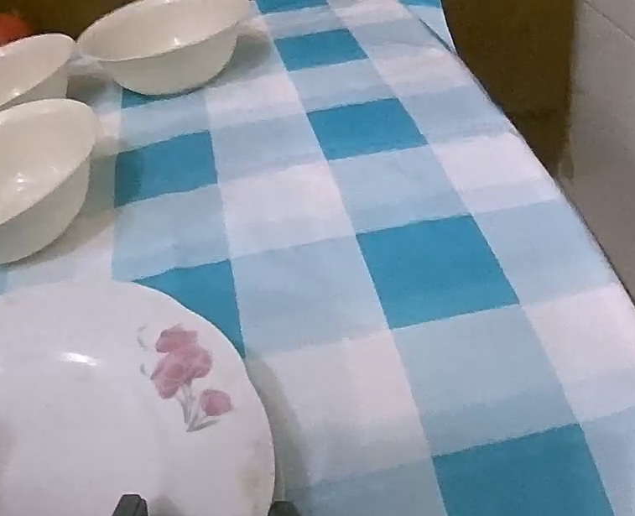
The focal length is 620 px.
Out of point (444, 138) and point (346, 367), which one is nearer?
point (346, 367)

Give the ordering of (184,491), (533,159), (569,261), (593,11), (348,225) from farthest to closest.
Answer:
(593,11) > (533,159) > (348,225) > (569,261) > (184,491)

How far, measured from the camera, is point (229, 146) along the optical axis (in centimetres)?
33.7

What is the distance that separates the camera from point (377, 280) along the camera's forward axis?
0.254 meters

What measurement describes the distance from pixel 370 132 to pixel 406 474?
19.7 cm

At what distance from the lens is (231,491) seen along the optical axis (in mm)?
143

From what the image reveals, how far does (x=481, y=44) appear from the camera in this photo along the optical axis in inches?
22.76

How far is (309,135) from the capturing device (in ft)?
1.109

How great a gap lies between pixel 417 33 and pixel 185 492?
1.220ft

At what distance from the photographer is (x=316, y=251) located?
0.885 ft

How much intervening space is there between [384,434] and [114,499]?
92 mm

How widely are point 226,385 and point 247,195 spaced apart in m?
0.154

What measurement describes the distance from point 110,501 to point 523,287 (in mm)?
176

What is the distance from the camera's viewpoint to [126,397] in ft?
0.576

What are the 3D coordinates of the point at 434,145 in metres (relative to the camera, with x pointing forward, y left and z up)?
(0.321, -0.062, 0.059)

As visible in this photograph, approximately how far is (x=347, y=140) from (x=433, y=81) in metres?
0.083

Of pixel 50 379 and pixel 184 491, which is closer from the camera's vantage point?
pixel 184 491

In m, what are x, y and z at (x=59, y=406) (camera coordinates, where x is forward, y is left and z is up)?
(0.179, 0.079, -0.045)

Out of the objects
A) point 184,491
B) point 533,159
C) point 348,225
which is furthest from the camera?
point 533,159

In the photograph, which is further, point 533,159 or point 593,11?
point 593,11

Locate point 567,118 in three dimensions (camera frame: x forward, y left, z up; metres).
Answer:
(0.657, -0.283, 0.163)

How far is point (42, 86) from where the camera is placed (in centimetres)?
34.7

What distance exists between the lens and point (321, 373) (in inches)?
8.78
